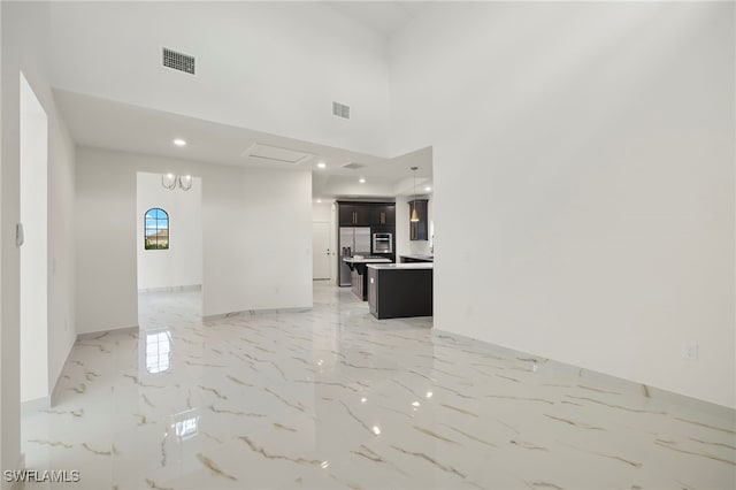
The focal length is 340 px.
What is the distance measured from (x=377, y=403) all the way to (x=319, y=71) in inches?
155

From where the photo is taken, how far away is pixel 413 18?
15.6ft

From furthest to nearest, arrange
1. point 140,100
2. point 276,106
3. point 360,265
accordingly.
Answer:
point 360,265 → point 276,106 → point 140,100

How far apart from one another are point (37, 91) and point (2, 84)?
92 centimetres

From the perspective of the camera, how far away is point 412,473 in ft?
5.75

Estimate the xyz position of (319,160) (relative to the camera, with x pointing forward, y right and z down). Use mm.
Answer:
(5227, -757, -1309)

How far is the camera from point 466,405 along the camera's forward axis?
2506 millimetres

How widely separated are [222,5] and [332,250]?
25.2 feet

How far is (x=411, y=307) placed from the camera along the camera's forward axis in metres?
5.58

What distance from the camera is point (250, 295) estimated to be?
5.74 meters

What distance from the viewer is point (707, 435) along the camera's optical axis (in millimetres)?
2115

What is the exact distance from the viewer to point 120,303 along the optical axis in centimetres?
465

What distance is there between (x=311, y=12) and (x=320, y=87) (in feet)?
3.12

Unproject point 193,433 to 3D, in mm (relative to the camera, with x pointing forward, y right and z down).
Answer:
(2143, -1106, 1193)

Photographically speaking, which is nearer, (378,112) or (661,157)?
(661,157)

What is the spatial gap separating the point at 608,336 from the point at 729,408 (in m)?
0.79

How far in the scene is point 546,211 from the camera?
3.29 meters

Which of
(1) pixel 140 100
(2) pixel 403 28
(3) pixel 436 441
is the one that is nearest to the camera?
(3) pixel 436 441

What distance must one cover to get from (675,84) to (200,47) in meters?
4.19

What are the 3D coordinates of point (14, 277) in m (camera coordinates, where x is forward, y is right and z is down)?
(1.71, -1.79, 0.17)

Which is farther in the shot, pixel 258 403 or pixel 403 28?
pixel 403 28

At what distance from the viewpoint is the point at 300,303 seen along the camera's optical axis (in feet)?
19.9

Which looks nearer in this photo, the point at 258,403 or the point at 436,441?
the point at 436,441
